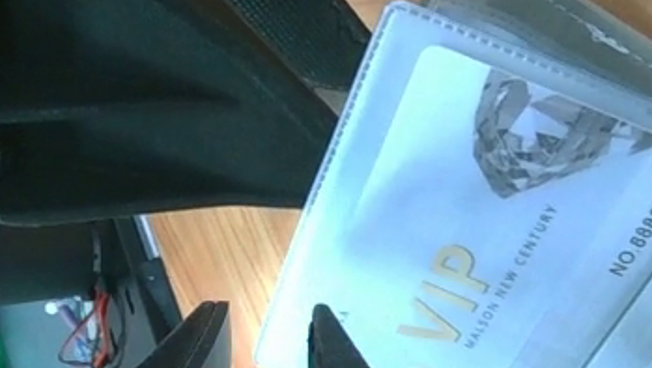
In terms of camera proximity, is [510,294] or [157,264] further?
[157,264]

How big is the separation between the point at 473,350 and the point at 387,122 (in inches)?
2.11

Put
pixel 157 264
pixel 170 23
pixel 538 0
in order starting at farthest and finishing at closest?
pixel 157 264
pixel 538 0
pixel 170 23

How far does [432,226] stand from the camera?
0.483ft

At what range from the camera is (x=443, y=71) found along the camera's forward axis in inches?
5.16

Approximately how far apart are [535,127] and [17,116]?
88 millimetres

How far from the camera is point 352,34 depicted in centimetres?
18.5

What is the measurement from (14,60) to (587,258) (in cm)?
10.9

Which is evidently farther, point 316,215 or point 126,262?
point 126,262

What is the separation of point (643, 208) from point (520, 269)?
0.081 ft

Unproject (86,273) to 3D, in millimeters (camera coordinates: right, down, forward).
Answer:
(-123, 46, 405)

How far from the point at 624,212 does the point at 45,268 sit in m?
0.32

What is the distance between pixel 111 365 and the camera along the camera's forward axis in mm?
424

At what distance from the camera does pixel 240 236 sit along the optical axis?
0.31 m

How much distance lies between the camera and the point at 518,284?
154 mm

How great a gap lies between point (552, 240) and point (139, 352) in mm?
284

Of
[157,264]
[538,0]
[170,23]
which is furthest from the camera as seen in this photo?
[157,264]

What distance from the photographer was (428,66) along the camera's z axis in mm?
131

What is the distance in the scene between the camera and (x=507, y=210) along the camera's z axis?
0.15 metres

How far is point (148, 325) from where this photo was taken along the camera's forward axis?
37.3 centimetres

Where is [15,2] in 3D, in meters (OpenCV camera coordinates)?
(-0.051, -0.030, 0.132)

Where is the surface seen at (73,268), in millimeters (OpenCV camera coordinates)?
(-128, 43, 400)

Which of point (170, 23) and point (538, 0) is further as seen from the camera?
point (538, 0)
